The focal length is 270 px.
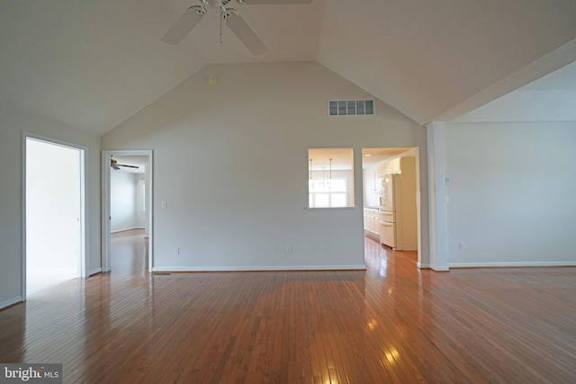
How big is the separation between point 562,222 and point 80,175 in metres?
8.32

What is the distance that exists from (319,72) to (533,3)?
3134 mm

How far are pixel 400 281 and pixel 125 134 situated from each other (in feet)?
17.0

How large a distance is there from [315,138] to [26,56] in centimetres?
379

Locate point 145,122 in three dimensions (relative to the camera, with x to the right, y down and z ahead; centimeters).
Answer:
(-252, -123, 485)

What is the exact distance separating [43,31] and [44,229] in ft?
11.3

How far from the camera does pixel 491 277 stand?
167 inches

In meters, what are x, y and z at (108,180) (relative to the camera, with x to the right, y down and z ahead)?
(-3.28, -0.21, 5.01)

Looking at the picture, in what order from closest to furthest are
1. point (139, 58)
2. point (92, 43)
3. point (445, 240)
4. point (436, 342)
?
point (436, 342) < point (92, 43) < point (139, 58) < point (445, 240)

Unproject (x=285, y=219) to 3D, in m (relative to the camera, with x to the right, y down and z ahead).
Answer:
(-0.04, 0.49, 4.79)

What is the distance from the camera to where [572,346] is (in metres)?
2.30

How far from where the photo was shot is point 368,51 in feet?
12.3

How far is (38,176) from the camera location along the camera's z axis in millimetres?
4715

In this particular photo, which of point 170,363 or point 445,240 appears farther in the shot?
point 445,240

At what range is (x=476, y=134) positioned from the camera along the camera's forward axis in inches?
193

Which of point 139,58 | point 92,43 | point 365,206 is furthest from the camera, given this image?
point 365,206

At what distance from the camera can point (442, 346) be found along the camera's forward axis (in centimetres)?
230

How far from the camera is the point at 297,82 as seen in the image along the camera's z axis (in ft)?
15.8

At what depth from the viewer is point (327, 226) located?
4777mm

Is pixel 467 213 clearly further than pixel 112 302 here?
Yes

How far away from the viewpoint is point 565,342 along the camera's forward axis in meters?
2.37

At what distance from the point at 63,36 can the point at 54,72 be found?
0.53 meters
